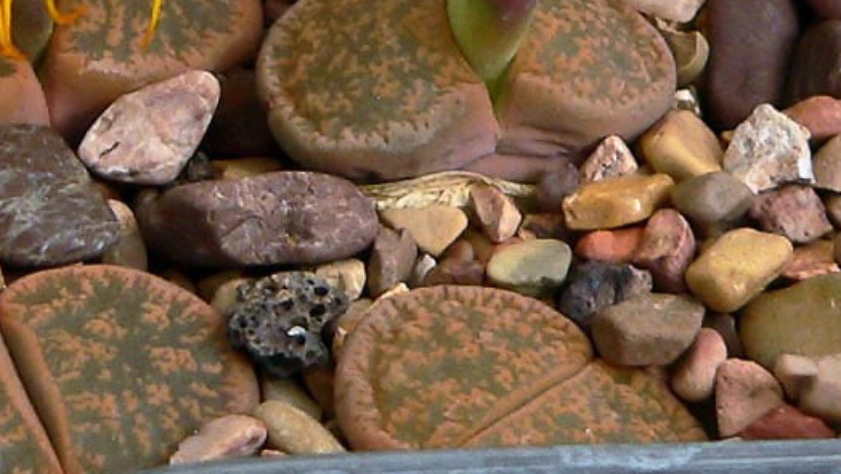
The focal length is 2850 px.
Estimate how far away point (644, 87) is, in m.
0.25
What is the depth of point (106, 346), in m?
0.23
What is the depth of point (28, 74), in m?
0.24
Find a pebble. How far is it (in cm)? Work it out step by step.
Position in the image: (260, 220)
Edges: (142, 224), (376, 217)
Span in the image = √((376 - 142)² + (224 - 217)²) = 234 px
Real span ≈ 1.9 cm
Depth = focal length × real span / span in the image = 2850 × 1.9 / 234 = 23.1 cm
